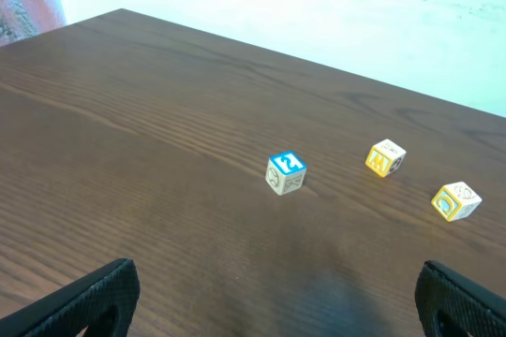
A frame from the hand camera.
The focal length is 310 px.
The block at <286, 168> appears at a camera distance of 11.9 inches.
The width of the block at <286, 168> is 1.7 inches.
